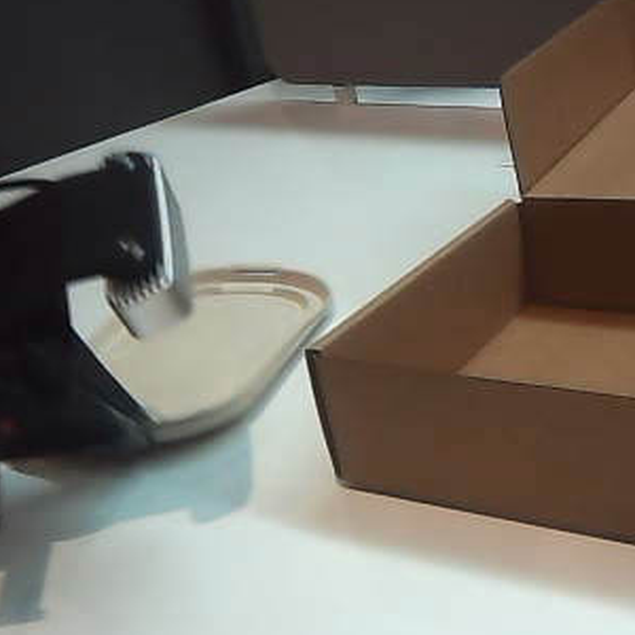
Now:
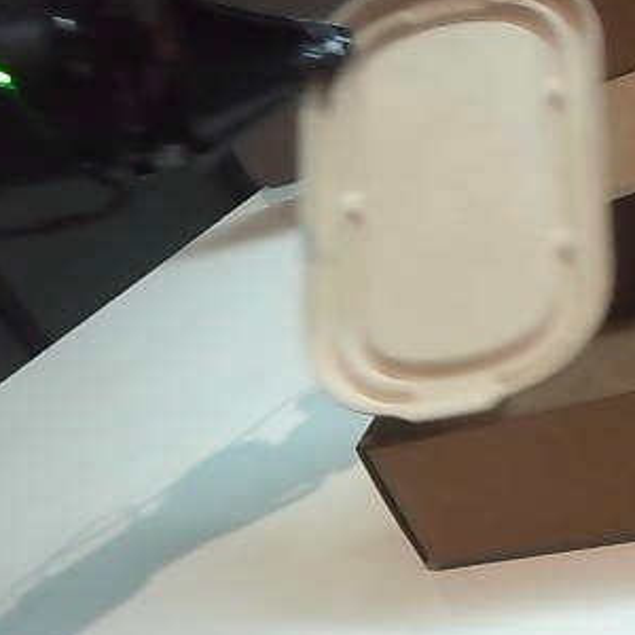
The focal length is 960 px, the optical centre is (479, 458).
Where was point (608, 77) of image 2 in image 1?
out of view
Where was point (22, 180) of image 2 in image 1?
moved
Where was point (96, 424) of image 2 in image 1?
hidden
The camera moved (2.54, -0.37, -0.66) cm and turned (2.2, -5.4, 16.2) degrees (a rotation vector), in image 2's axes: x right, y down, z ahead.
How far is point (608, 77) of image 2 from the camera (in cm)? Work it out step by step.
In image 1: out of view, so can't triangulate
Depth by eye ≈ 61.9 cm
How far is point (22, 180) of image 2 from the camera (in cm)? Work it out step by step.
In image 1: it moved, so can't triangulate
Depth by eye ≈ 35.7 cm
